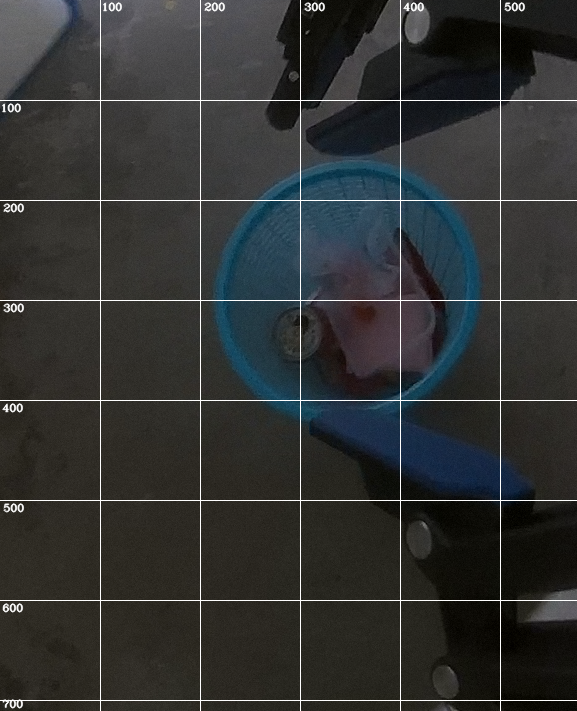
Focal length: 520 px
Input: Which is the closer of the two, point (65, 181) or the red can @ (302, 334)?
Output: The red can @ (302, 334) is closest.
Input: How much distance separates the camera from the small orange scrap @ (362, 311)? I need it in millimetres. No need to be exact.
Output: About 569 millimeters.
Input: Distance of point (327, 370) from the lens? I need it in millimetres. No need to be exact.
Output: The depth is 596 millimeters.
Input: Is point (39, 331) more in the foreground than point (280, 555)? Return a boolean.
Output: false
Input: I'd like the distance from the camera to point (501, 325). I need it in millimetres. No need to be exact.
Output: It's about 624 millimeters away.
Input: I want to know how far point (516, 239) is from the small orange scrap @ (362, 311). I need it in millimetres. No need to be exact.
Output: Somewhere around 254 millimeters.
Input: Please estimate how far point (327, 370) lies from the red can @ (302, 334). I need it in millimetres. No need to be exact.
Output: Estimated: 58 millimeters.
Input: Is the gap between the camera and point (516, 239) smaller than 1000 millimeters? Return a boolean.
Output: true
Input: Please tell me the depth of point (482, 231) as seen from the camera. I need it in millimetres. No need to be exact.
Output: Around 647 millimeters.
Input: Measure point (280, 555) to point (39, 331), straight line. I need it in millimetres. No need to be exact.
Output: Straight line: 560 millimeters.
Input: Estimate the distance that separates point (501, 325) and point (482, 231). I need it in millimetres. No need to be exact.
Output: About 128 millimeters apart.
